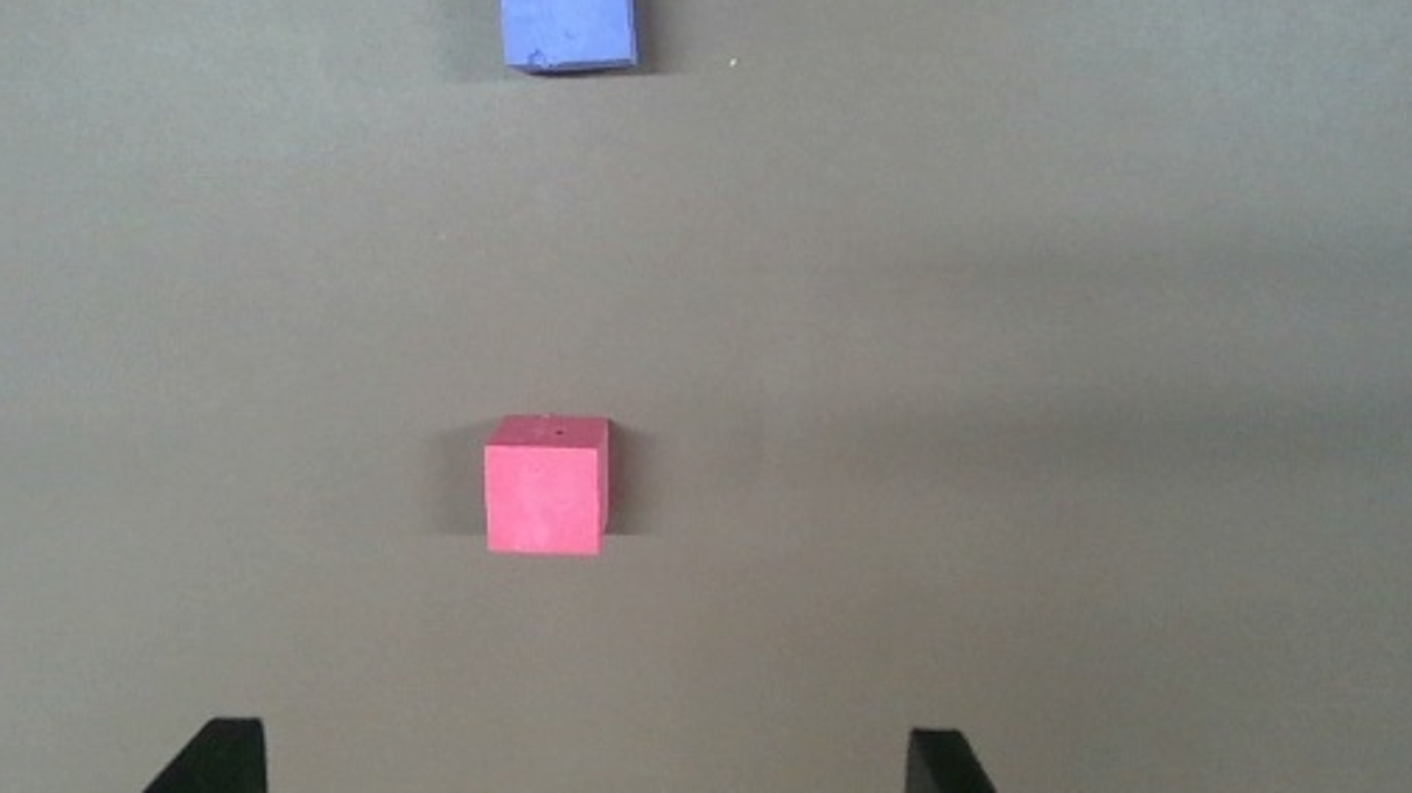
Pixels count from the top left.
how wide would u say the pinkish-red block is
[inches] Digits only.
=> 2.5
